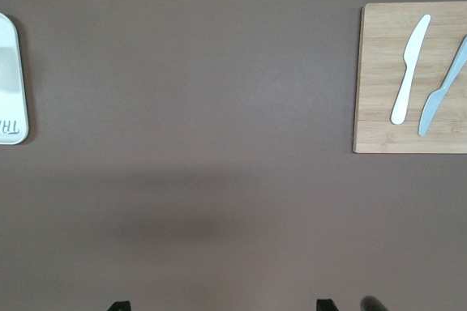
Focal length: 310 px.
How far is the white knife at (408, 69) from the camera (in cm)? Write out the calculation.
Actual span ≈ 16.6 cm
Endpoints: (395, 123), (421, 18)
Span in the image = sqrt((421 - 395)^2 + (123 - 18)^2) = 108 px
Depth = focal length * actual span / span in the image = 310 * 16.6 / 108 = 47.6 cm
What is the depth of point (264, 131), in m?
0.553
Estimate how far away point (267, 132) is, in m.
0.553
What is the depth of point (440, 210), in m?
0.568
